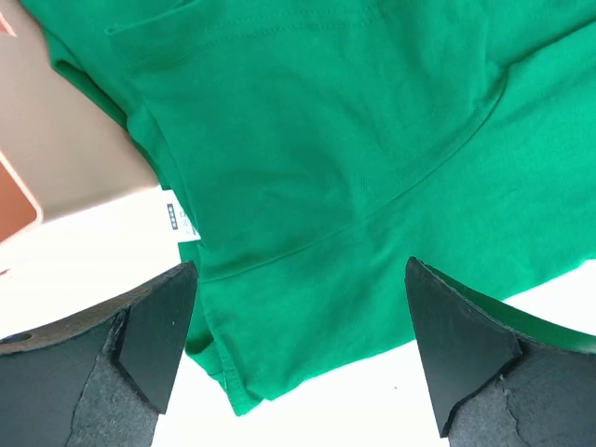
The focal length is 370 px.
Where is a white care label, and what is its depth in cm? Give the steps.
Pixel: (184, 233)
Edges: (164, 191), (189, 240)
Apparent size = sqrt((189 - 164)**2 + (240 - 191)**2) = 55 px
Physical size ~ 3.2 cm
Distance = focal length * physical size / apparent size = 370 * 3.2 / 55 = 21.5 cm
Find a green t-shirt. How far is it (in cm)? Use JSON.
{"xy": [333, 140], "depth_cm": 18.0}
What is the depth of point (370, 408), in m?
0.237
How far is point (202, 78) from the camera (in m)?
0.188
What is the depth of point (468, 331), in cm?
9.3
